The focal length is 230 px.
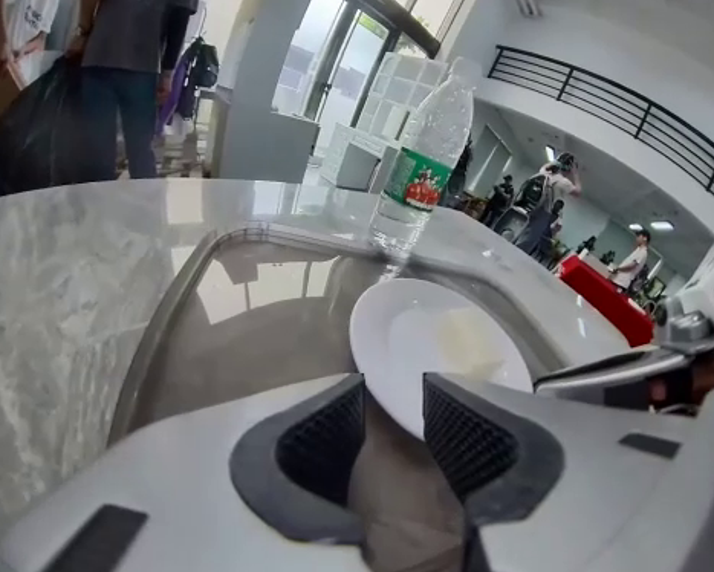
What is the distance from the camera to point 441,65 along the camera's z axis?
1772 mm

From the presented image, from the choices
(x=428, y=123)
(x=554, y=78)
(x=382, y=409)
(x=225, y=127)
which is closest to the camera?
(x=382, y=409)

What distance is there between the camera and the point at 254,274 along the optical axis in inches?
7.01

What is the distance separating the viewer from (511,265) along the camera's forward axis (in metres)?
0.428

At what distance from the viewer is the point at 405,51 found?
97.13 inches

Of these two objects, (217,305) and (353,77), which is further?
(353,77)

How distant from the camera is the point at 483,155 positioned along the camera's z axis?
4.826m

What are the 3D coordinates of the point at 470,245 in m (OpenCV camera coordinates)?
(0.225, -0.079, 0.419)

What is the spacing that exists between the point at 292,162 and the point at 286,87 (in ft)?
6.119

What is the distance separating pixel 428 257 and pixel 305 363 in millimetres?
220

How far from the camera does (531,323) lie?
26.2cm

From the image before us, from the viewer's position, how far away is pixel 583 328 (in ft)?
1.029

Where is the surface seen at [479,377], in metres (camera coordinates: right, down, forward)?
(0.078, 0.062, 0.135)

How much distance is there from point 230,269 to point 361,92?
148.60 inches

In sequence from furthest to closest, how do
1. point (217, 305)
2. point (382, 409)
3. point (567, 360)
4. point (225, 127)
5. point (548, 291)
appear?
point (225, 127) > point (548, 291) > point (567, 360) > point (217, 305) > point (382, 409)

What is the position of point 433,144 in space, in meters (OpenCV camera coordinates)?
(0.072, -0.139, 0.192)

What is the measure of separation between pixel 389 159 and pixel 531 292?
239.2 cm

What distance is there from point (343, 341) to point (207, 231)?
15.9 cm

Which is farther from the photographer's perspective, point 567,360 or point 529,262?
point 529,262

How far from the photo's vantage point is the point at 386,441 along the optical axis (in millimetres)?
112

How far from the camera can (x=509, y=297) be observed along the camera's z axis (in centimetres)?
29.7

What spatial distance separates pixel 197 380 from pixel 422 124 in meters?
0.267

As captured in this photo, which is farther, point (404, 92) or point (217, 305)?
point (404, 92)
